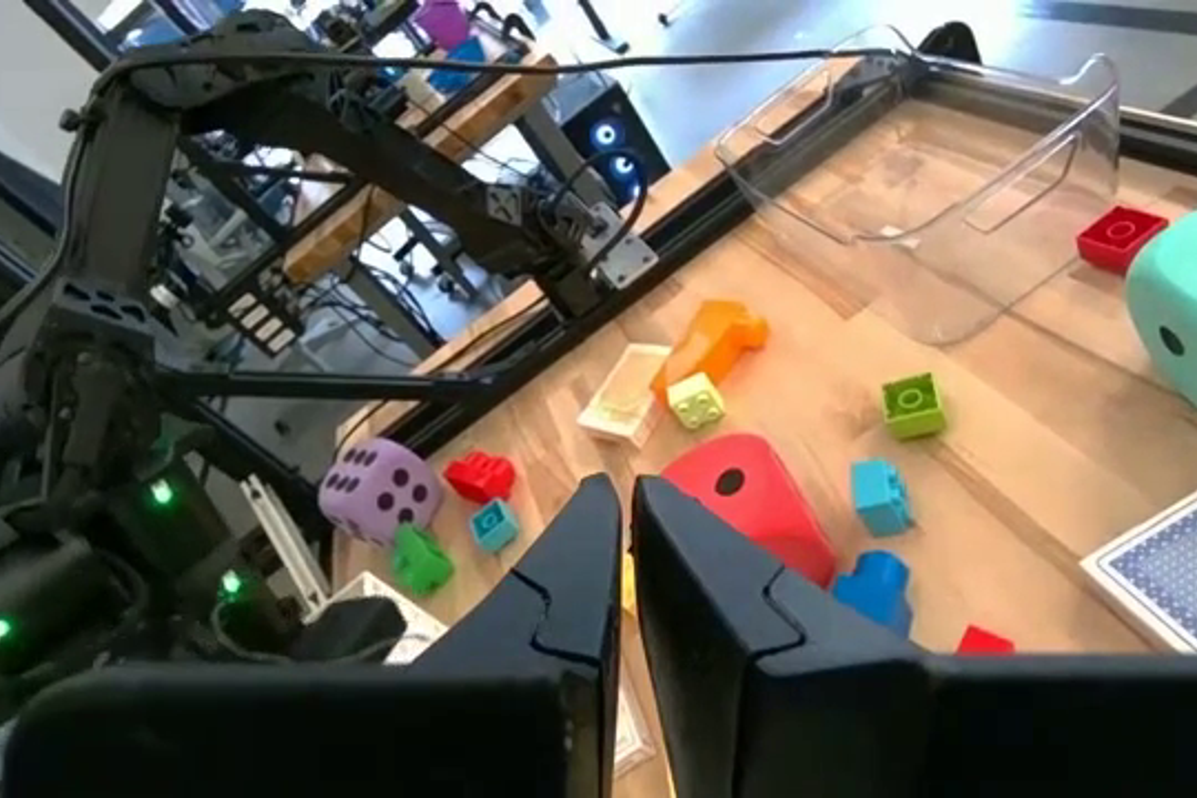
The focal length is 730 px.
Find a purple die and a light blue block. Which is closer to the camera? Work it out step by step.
Purple die: pixel (382, 490), depth ~ 64.0 cm
Light blue block: pixel (878, 488), depth ~ 39.7 cm
Comparison: 39.7 < 64.0
Answer: light blue block
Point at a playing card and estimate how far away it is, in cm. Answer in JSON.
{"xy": [1184, 573], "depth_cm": 30.4}
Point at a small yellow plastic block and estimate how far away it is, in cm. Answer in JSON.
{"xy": [697, 402], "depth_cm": 54.1}
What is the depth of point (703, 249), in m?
0.711
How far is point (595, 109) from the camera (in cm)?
229.1
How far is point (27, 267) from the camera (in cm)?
57.5
